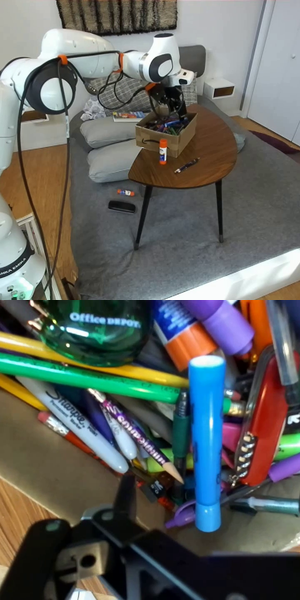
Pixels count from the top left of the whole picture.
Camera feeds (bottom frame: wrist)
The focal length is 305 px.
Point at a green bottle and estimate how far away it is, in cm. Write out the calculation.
Pixel: (96, 331)
Edges: (38, 333), (148, 333)
Apparent size = 148 - 38 = 110 px
Physical size ≈ 5.0 cm
Depth = focal length · physical size / apparent size = 305 · 5.0 / 110 = 13.9 cm
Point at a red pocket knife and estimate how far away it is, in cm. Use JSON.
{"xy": [266, 425], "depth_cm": 17.5}
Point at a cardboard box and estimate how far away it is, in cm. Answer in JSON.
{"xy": [18, 437], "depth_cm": 16.0}
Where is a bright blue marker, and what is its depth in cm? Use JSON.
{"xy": [207, 437], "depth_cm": 16.7}
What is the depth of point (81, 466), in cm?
19.1
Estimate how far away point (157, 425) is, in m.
0.19
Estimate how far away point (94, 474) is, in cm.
19.9
